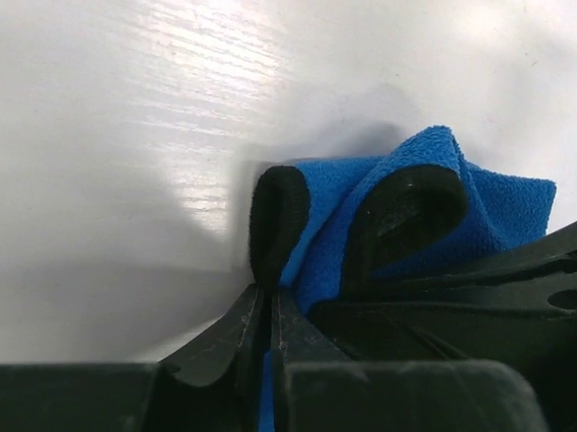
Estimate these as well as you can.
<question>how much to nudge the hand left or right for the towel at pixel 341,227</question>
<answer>Right: 25mm</answer>
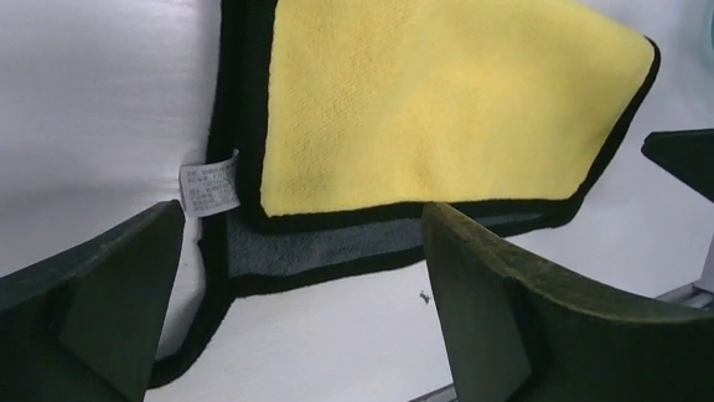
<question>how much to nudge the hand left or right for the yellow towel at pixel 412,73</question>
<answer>Right: 48mm</answer>
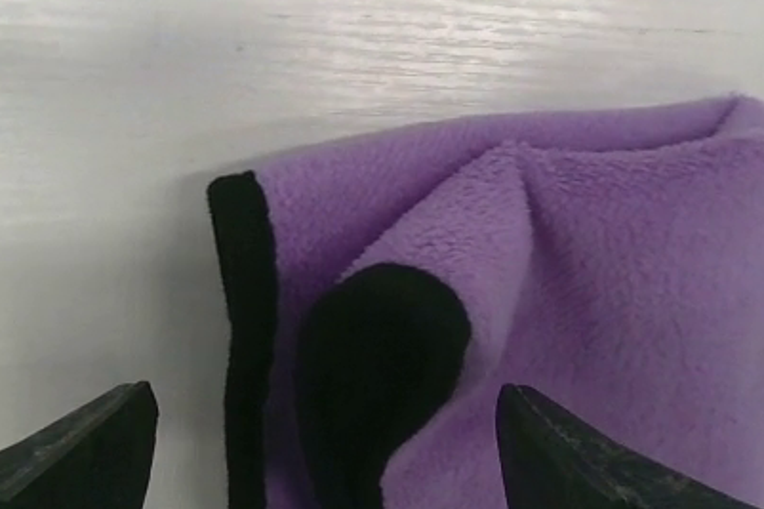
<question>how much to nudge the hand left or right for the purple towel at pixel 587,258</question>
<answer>Right: 57mm</answer>
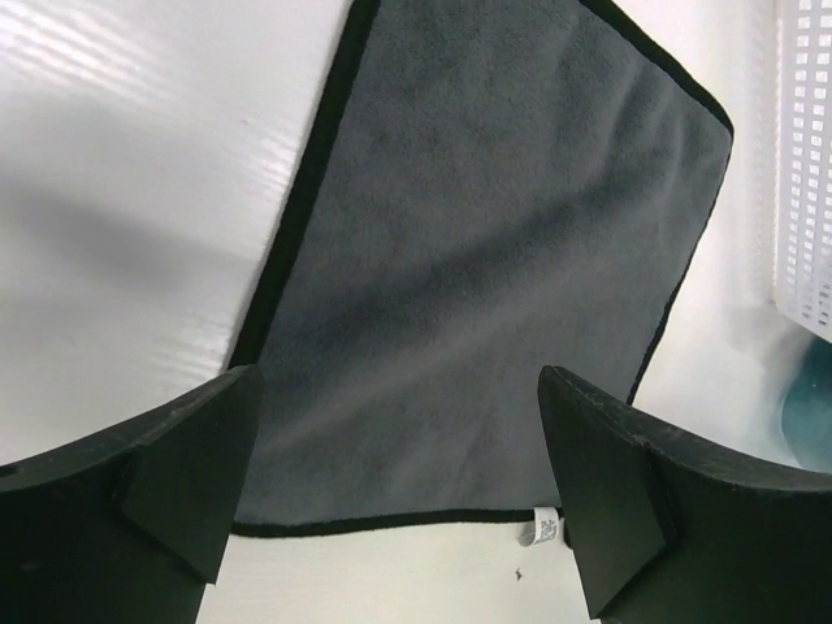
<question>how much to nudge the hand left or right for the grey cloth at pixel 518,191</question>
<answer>Right: 55mm</answer>
